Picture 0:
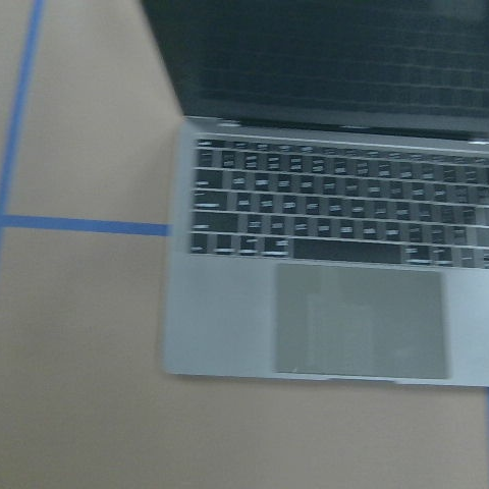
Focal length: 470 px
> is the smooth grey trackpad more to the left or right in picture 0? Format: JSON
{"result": "right"}
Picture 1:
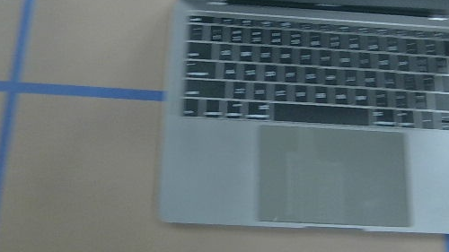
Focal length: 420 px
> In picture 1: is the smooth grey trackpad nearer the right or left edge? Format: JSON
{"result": "right"}
